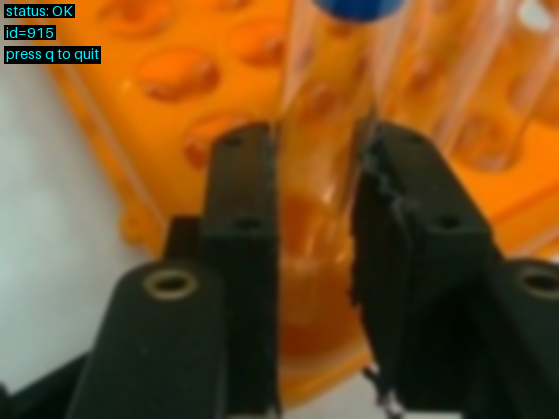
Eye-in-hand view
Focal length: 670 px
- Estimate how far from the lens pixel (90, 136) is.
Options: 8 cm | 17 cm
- 17 cm
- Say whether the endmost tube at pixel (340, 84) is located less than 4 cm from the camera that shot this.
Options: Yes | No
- No
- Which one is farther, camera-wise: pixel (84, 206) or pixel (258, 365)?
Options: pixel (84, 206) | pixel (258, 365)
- pixel (84, 206)
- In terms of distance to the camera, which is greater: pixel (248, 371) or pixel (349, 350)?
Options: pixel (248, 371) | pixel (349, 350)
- pixel (349, 350)
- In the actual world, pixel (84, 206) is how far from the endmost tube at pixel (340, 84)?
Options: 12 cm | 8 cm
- 12 cm
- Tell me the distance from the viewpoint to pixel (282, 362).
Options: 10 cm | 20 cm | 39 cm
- 10 cm
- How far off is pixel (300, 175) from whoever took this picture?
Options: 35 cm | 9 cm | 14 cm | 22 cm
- 9 cm
